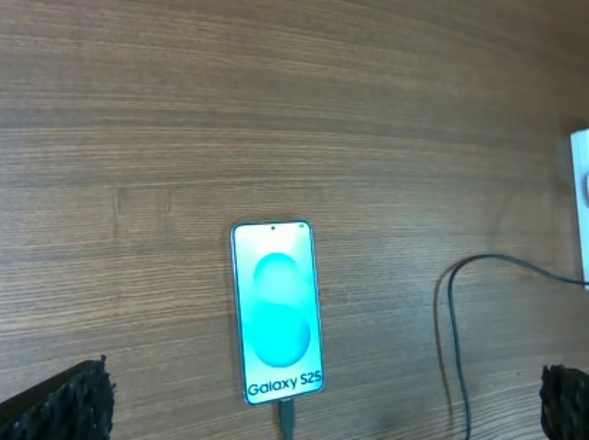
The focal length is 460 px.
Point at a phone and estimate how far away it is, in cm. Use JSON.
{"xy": [275, 292], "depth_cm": 38.3}
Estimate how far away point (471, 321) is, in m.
0.49
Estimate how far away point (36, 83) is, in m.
0.33
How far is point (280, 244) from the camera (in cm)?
38.9
